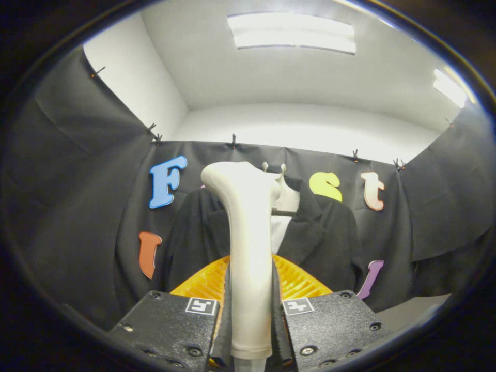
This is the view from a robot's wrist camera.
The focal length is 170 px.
- measured depth of the dark jacket @ (327, 237): 0.283 m
- the garment steamer @ (245, 227) depth (from camera): 0.117 m
- nearer to lens (pixel (326, 272) / pixel (348, 213)): pixel (326, 272)
- pixel (171, 193) depth (from camera): 0.833 m
- pixel (248, 92) vs pixel (147, 248) nearer camera: pixel (147, 248)
